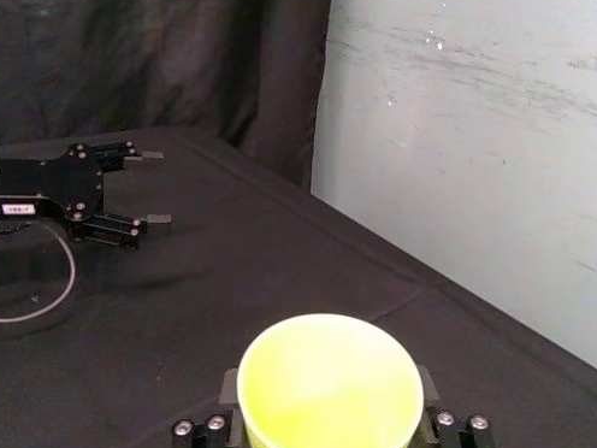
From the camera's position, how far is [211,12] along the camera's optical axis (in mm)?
784

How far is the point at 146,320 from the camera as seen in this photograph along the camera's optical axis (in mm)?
400

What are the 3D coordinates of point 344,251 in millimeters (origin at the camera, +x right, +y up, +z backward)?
(51, -31, -528)

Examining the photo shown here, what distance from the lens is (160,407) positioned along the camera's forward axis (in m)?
0.322

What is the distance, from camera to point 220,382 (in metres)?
0.347

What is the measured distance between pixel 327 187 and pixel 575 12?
0.576 metres

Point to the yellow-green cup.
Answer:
[327, 407]

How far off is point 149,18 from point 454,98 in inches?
19.40

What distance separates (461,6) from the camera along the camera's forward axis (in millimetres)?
712

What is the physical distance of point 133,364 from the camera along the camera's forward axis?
1.166 ft

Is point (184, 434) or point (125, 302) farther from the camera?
point (125, 302)

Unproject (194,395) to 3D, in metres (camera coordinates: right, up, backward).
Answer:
(-0.075, -0.123, -0.334)

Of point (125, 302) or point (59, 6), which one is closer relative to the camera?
point (125, 302)

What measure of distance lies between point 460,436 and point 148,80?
2.541 ft

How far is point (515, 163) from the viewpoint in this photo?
68.8cm

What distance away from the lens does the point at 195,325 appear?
39.9 centimetres

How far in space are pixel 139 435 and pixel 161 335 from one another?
0.096 metres

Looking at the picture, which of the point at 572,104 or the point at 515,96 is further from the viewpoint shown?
the point at 515,96
